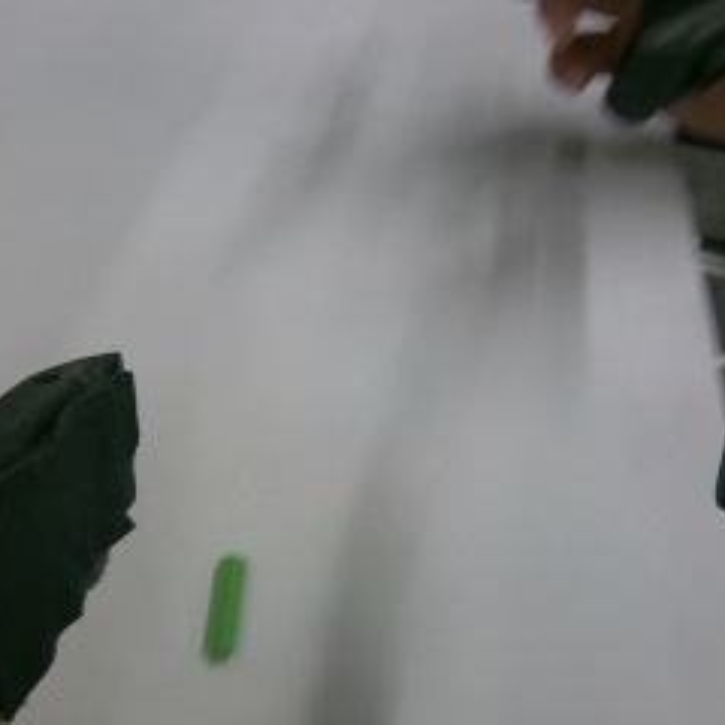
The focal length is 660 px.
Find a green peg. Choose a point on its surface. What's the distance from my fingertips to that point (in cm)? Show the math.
Where the fingertips would meet: pixel (421, 406), depth ≈ 11.4 cm
Green peg: pixel (225, 605), depth ≈ 16.7 cm
Ahead = object depth − fingertip depth = 16.7 − 11.4 = 5.3 cm
Right of the fingertips ≈ -4.5 cm
Down from the fingertips ≈ 5.4 cm
Total distance = √(ahead² + right² + down²) = √(5.3² + (-4.5)² + 5.4²) = 8.8 cm
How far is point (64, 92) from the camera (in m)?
0.278
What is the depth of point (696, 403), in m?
0.239
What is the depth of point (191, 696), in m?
0.156
